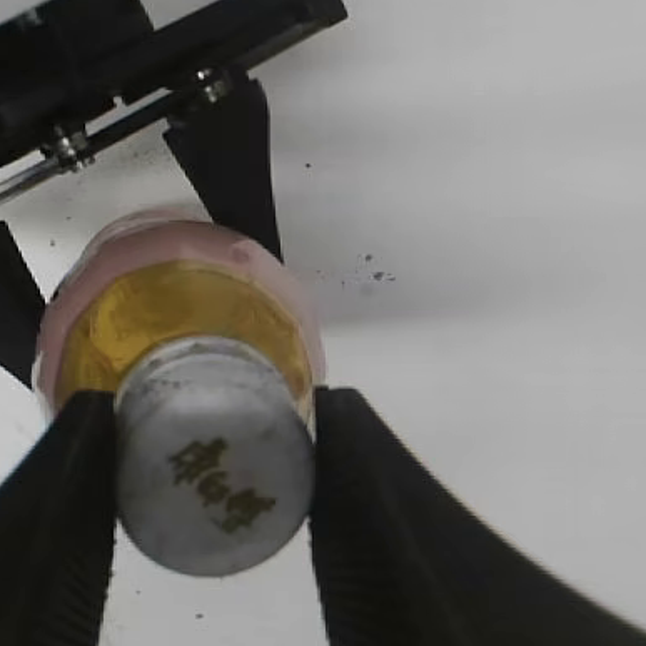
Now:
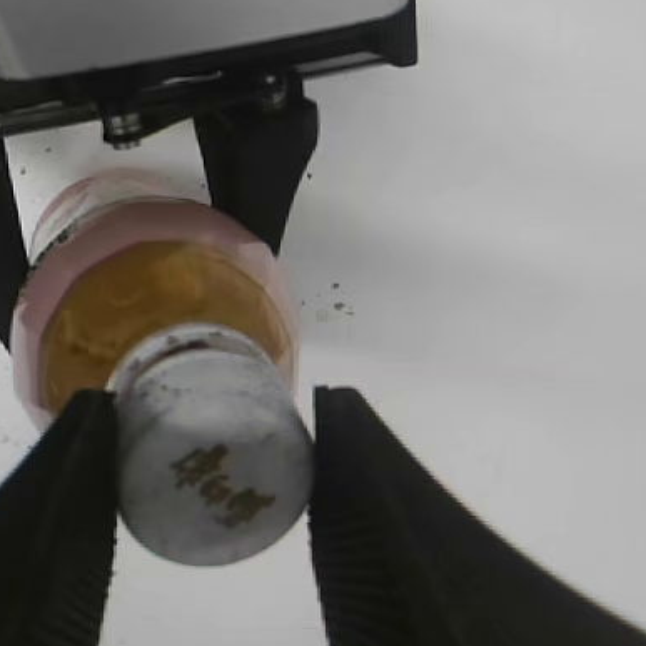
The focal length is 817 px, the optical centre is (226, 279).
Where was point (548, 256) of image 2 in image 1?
[566, 166]
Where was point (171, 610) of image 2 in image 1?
[315, 611]
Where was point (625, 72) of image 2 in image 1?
out of view
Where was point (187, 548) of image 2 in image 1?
moved
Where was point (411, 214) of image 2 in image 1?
[417, 169]
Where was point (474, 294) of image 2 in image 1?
[506, 224]
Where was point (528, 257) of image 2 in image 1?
[546, 173]
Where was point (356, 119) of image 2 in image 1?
[334, 100]
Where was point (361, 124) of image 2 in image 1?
[340, 103]
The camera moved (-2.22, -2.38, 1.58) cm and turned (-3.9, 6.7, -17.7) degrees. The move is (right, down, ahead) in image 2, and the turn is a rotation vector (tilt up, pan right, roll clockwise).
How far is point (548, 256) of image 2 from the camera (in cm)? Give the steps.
Match in image 1: (566, 166)
Lens distortion: small
With the camera's turn undone = (566, 166) rotated by (3.9, -6.7, 17.7) degrees = (488, 207)
Shift in x = 488 - 548 = -60 px
Pixels from centre = 488 - 226 = 262 px
Depth = (focal length · move right - pixels from centre · move ahead) / shift = (817 · (-2.22) - 262 · 1.58) / (-60) = (-1813.74 - 413.96) / (-60) = -2227.7 / (-60) = 37.1 cm
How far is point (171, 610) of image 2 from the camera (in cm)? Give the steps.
Match in image 1: (315, 611)
Lens distortion: small
With the camera's turn undone = (315, 611) rotated by (3.9, -6.7, 17.7) degrees = (125, 545)
Shift in y = 545 - 610 = -65 px
Pixels from centre = 545 - 279 = 266 px
Depth = (focal length · move down - pixels from centre · move ahead) / shift = (817 · (-2.38) - 266 · 1.58) / (-65) = (-1944.46 - 420.28) / (-65) = -2364.74 / (-65) = 36.4 cm
